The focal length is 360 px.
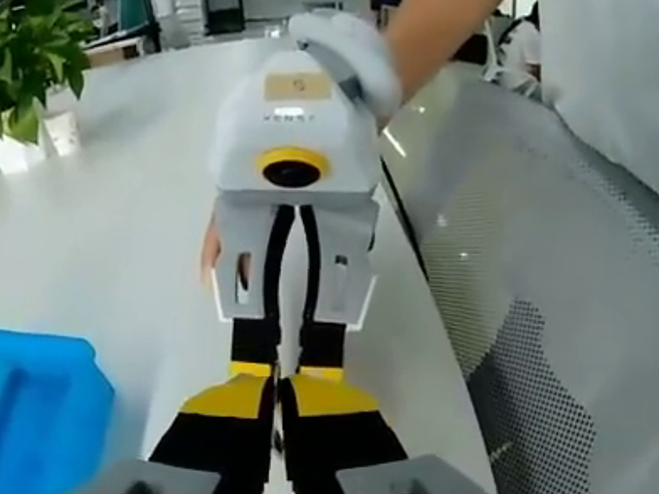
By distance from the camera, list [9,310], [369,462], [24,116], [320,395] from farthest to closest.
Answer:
[24,116] > [9,310] > [320,395] > [369,462]

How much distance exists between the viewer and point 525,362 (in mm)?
222

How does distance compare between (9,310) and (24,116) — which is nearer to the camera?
(9,310)

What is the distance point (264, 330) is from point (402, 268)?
0.178 meters

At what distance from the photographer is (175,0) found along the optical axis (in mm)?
4575

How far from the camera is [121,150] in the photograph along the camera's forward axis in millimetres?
508

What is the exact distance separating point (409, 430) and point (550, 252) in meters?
0.161

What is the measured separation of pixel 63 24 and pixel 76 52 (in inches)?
2.57

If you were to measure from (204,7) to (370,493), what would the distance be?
656.9cm

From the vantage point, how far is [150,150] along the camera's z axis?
50.3 centimetres

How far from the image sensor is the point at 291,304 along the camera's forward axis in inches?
11.02

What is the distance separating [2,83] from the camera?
32.6 cm

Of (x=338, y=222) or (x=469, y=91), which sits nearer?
(x=338, y=222)

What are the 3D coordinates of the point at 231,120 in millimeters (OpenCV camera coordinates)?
(-35, -46, 119)

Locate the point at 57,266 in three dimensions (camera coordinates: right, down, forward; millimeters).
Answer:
(-281, 27, 293)

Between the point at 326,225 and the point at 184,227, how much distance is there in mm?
232

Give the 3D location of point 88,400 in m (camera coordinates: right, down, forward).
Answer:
(-0.141, 0.099, 0.165)

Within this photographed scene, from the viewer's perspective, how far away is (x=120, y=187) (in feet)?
1.358

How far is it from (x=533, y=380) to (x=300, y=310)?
0.188 metres

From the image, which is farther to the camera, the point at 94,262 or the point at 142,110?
the point at 142,110

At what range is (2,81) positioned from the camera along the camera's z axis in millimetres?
324

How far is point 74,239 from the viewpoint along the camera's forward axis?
327 millimetres

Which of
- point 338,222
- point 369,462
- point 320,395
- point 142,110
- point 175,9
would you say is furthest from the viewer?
point 175,9
